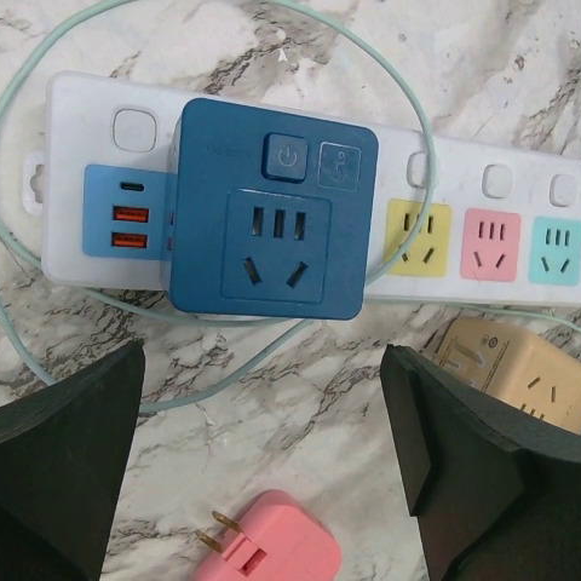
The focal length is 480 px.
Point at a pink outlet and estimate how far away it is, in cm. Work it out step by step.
Position in the image: (493, 233)
Edge pixels: (487, 279), (494, 212)
Size in the image = √((494 − 487)² + (279 − 212)²) = 67 px
Physical size ≈ 3.3 cm
Depth = focal length × physical size / size in the image = 480 × 3.3 / 67 = 23.6 cm
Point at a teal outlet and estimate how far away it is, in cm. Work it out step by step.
Position in the image: (557, 236)
Edge pixels: (553, 284), (559, 220)
Size in the image = √((559 − 553)² + (284 − 220)²) = 64 px
Physical size ≈ 3.3 cm
Depth = focal length × physical size / size in the image = 480 × 3.3 / 64 = 24.8 cm
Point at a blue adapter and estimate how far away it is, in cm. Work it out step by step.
Position in the image: (269, 205)
Edge pixels: (257, 315), (279, 111)
Size in the image = √((279 − 257)² + (315 − 111)²) = 205 px
Physical size ≈ 5.7 cm
Depth = focal length × physical size / size in the image = 480 × 5.7 / 205 = 13.3 cm
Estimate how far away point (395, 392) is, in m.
0.141
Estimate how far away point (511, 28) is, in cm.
25.9
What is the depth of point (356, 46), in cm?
23.3
